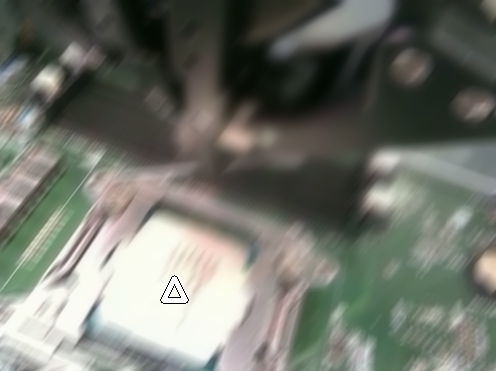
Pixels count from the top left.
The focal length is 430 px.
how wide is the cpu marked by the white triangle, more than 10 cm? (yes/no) no
